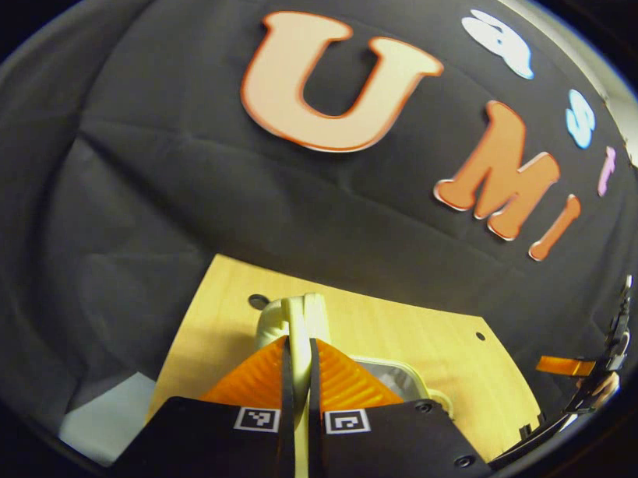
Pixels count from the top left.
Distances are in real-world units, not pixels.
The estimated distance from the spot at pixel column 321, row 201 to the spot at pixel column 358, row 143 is 16.5 centimetres.
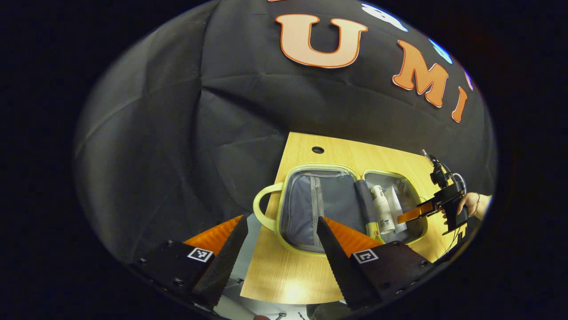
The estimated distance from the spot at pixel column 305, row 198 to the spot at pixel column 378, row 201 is 23.0 centimetres.
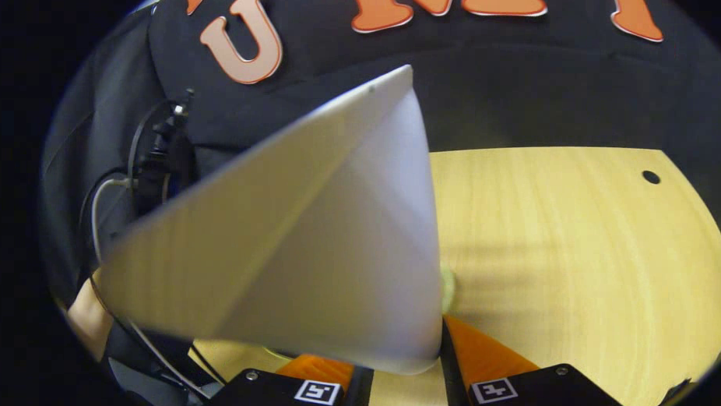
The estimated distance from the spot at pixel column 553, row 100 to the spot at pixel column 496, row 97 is 13.5 centimetres.
